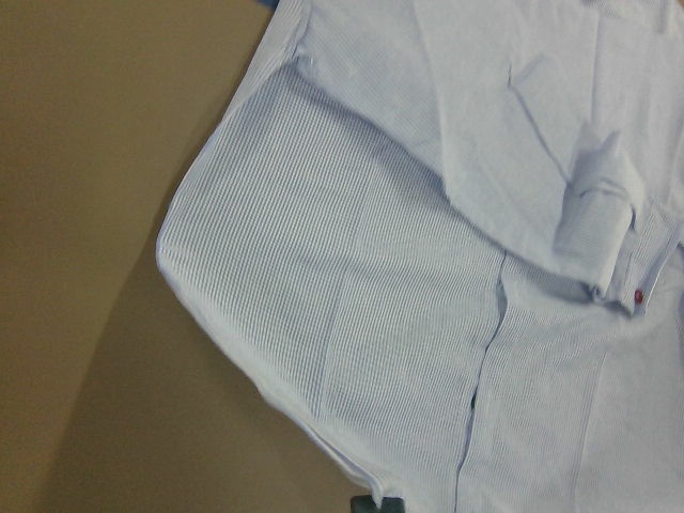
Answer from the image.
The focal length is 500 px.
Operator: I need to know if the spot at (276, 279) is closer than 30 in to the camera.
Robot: Yes
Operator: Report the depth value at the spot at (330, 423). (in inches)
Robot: Looks like 13.5 in.
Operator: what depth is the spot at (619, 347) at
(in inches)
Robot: It's roughly 18.2 in from the lens.
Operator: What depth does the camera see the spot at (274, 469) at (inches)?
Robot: It's roughly 12.9 in from the lens.
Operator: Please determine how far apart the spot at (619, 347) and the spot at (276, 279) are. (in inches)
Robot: I'd say 13.1 in.
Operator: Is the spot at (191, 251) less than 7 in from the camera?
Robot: No
